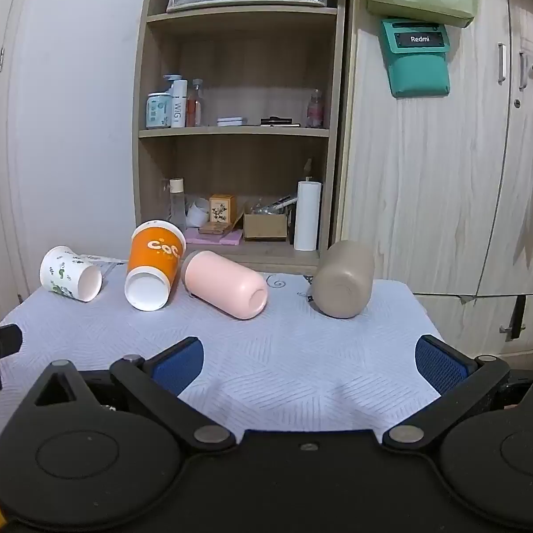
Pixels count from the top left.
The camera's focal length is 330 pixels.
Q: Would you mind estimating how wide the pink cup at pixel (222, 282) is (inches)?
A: about 2.3 inches
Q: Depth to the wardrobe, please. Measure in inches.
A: about 26.6 inches
